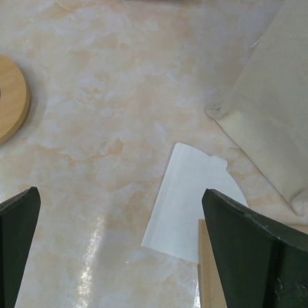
Q: After a 20 cm push forward along its pointing axis, is the end effector still shy of the bag located at (304, 92)? (Y/N)
A: N.
Q: How much do the fingers need to go left or right to get in line with the bag located at (304, 92)?
A: 13.7 cm to the right.
Q: find the forward offset of the white paper coffee filter located at (187, 205) from the fingertips along the tool axis
A: 6.6 cm.
Q: hmm, the white paper coffee filter located at (187, 205)... left of my hand or right?
A: Right.
